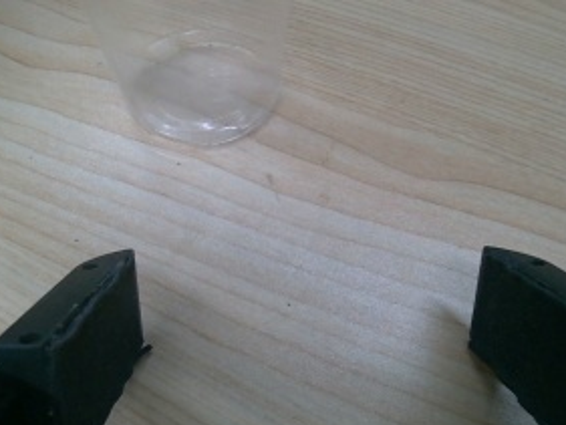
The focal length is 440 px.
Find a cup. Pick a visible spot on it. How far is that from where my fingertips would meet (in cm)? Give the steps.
Where the fingertips would meet: at (303, 267), depth ≈ 11.2 cm
Cup: at (194, 51), depth ≈ 11.6 cm
Ahead = object depth - fingertip depth = 11.6 - 11.2 = 0.4 cm
Right of the fingertips ≈ -2.9 cm
Down from the fingertips ≈ -5.7 cm
Total distance = sqrt(ahead^2 + right^2 + down^2) = sqrt(0.4^2 + (-2.9)^2 + (-5.7)^2) = 6.4 cm
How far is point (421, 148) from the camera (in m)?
0.130
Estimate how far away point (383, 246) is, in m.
0.114
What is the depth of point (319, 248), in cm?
11.3
